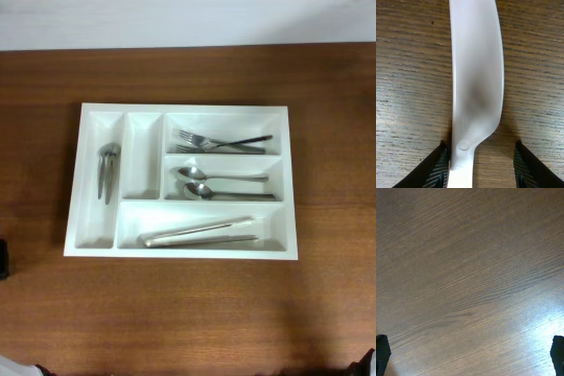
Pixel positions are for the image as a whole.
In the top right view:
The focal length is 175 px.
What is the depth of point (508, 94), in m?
0.08
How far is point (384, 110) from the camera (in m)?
0.09
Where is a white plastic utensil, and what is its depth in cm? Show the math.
Position in the image: (475, 75)
Endpoints: (453, 91), (503, 91)
Apparent span = 503 − 453 = 50 px
Real span ≈ 2.3 cm
Distance from the camera = focal length × real span ÷ apparent span = 175 × 2.3 ÷ 50 = 8.0 cm
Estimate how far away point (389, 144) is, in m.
0.09
